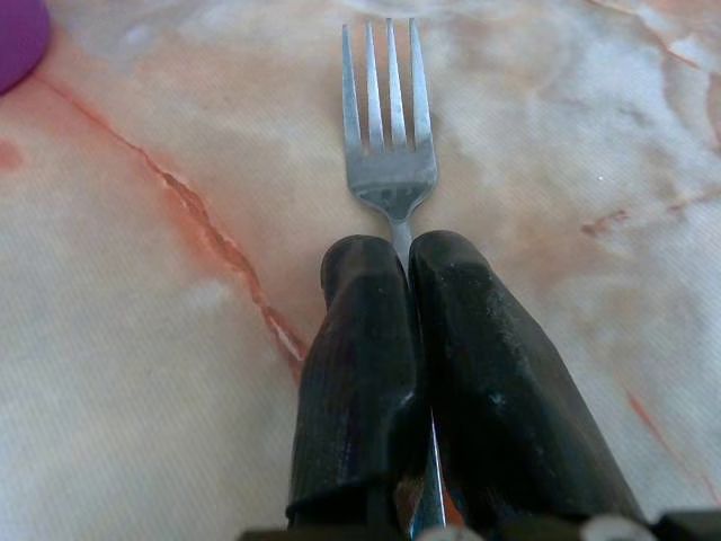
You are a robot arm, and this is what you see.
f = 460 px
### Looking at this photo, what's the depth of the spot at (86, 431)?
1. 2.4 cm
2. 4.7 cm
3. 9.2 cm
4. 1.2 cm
3

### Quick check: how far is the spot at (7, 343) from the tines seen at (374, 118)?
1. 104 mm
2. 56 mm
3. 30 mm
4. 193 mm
1

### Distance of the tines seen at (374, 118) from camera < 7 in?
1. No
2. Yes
2

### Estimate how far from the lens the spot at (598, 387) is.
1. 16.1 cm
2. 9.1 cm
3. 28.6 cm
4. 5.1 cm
2

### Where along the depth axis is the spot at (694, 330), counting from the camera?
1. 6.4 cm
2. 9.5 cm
2

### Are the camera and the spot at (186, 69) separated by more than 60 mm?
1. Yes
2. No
1

